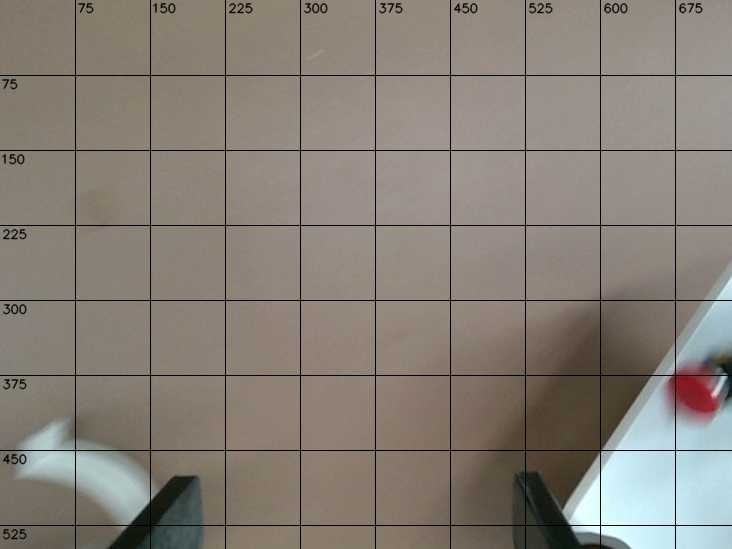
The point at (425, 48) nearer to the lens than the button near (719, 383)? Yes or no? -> no
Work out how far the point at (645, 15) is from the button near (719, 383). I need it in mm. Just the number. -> 390
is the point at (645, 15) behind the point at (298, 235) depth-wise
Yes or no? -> yes
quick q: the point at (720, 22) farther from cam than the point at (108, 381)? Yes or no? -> yes
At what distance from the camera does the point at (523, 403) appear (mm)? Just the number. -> 501
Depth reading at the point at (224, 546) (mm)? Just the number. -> 435
